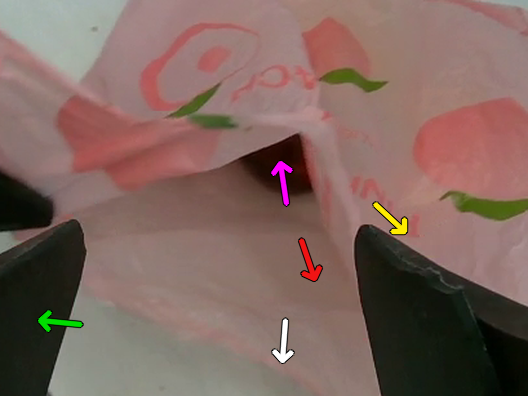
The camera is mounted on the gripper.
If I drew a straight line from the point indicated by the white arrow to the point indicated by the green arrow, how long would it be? Estimated: 0.279 m.
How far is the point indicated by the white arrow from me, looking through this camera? 0.372 m or so.
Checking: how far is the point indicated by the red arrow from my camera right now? Roughly 0.391 m from the viewpoint.
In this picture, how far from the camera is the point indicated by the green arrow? It's 0.116 m away.
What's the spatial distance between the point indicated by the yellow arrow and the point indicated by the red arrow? Around 0.084 m.
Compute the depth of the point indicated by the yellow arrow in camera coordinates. It's about 0.342 m away.
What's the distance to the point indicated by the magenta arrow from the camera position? Its depth is about 0.420 m.
